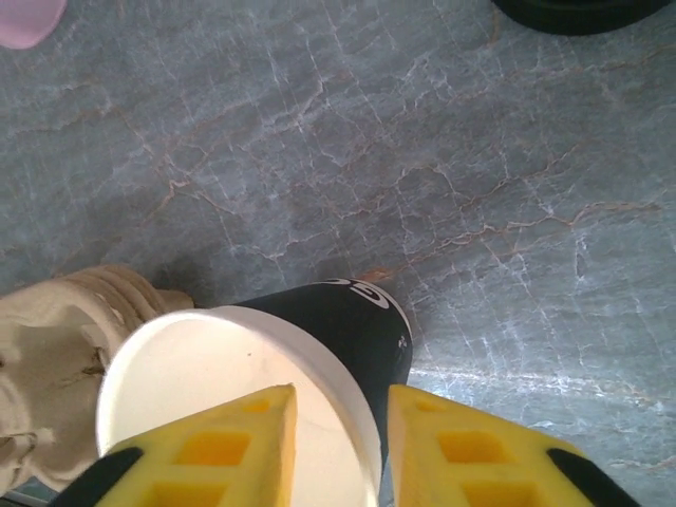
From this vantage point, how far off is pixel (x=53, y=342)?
22.7 cm

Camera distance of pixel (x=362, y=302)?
15.2 cm

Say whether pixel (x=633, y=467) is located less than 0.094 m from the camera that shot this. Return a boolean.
false

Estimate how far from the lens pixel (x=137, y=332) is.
11.3 cm

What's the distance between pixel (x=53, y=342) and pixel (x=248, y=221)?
12.9 cm

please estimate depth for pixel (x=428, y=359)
19.8 cm

